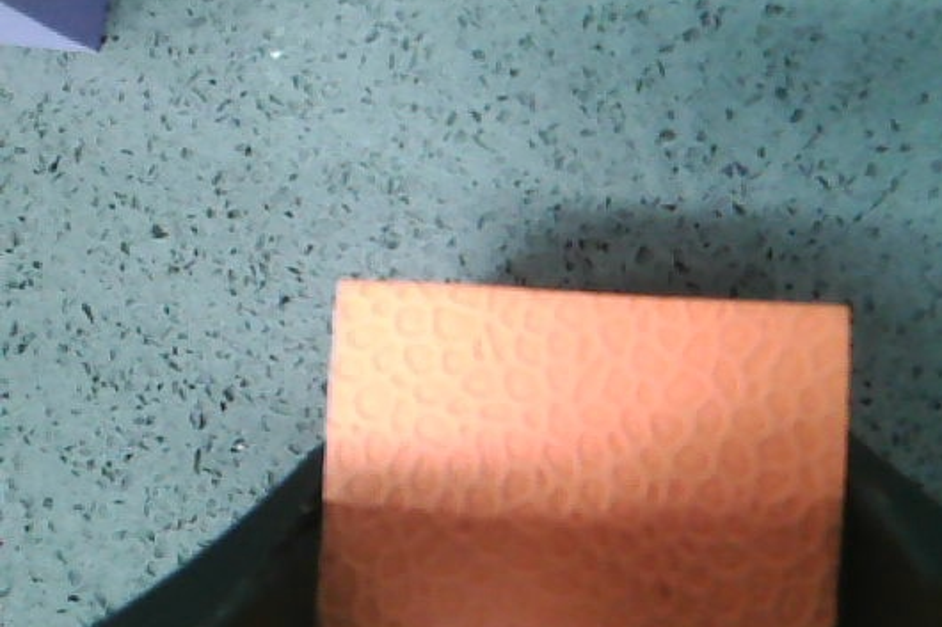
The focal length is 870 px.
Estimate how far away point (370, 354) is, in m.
0.098
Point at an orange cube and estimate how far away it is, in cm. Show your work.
Pixel: (585, 498)
Edges: (324, 488), (840, 517)
Size in the image = sqrt((840 - 324)^2 + (517 - 488)^2) = 517 px
True size: about 5.4 cm
Distance = focal length * true size / size in the image = 870 * 5.4 / 517 = 9.1 cm
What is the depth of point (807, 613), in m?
0.071
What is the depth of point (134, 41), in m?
0.183
